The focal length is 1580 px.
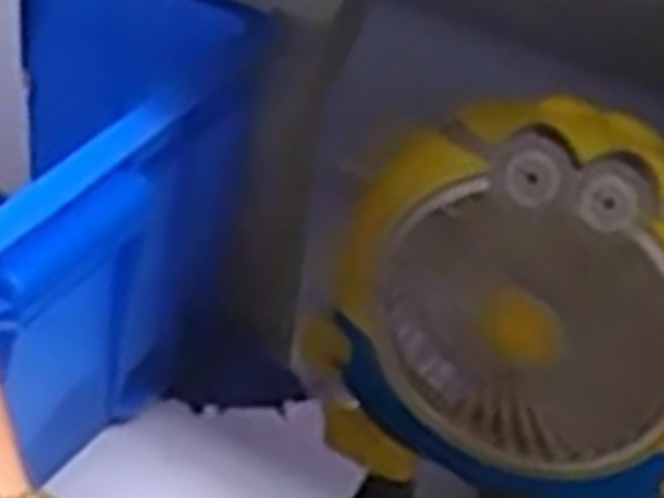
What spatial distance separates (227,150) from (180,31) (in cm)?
6.6

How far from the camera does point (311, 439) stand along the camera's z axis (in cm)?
83.0

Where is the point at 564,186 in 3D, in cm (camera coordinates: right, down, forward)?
(12.1, -3.2, 84.7)

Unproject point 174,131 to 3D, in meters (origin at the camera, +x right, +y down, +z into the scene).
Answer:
(-0.078, -0.058, 0.782)

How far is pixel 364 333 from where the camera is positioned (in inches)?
37.47

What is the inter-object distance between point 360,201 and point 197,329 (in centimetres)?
14.1

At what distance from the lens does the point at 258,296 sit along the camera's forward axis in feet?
2.909

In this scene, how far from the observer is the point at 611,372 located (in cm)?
88.0

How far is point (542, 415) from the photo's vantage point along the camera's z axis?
912mm

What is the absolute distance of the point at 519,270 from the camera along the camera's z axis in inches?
34.83

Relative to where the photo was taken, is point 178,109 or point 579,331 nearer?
point 178,109

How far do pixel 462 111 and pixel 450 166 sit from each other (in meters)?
0.031

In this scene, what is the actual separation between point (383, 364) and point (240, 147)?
194 millimetres

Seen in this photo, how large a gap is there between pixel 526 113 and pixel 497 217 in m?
0.060

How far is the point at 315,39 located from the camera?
85.0 centimetres

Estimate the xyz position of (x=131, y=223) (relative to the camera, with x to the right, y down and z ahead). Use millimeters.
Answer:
(-94, -12, 739)

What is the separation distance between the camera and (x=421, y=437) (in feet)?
3.158

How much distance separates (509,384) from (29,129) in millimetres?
308

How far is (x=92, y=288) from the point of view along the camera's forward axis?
2.453 ft
